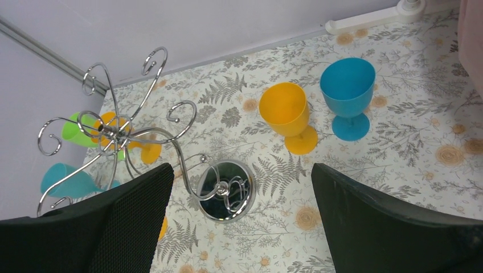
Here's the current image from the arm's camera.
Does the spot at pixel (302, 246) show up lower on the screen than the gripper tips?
Yes.

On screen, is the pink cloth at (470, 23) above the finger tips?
Yes.

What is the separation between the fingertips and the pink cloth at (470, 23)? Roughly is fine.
Approximately 426 millimetres.

